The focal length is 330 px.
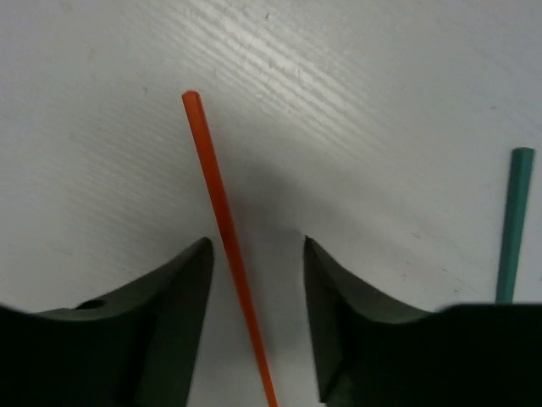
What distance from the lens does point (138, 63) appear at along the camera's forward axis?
0.134 meters

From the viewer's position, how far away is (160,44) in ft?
0.434

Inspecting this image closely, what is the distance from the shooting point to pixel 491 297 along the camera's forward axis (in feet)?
0.576

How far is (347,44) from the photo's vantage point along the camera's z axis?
0.138 meters

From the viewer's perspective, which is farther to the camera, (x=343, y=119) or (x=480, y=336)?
(x=343, y=119)

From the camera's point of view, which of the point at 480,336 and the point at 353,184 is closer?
the point at 480,336

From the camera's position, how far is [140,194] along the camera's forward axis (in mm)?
148

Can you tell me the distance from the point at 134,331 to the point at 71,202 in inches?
4.20

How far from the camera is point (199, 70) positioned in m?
0.136

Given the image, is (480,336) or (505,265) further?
(505,265)

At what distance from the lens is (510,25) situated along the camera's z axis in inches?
5.53

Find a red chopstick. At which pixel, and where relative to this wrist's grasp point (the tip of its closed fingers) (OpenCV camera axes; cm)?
[221,220], offset (-1.7, -1.1, 0.4)

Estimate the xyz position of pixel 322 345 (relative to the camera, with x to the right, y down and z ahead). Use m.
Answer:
(0.014, 0.039, 0.094)

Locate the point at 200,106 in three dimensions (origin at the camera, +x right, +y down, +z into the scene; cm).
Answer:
(-3.0, -4.3, 13.8)

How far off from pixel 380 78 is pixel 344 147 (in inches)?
1.30

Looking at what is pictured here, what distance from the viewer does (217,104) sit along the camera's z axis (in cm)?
14.0

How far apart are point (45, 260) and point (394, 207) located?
166 millimetres

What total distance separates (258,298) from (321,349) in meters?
0.073
